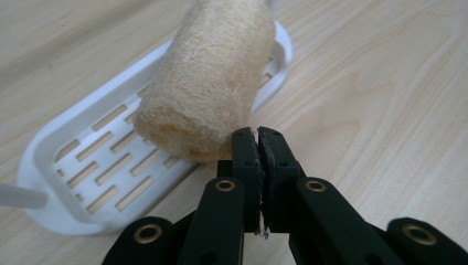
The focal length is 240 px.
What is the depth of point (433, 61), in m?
0.169
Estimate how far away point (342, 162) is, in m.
0.137
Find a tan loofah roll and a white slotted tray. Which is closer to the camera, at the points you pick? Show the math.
Tan loofah roll: pixel (206, 83), depth ≈ 10.5 cm
White slotted tray: pixel (104, 160), depth ≈ 13.0 cm
Compare the depths: 10.5 < 13.0
Closer to the camera: tan loofah roll
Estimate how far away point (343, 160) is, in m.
0.138
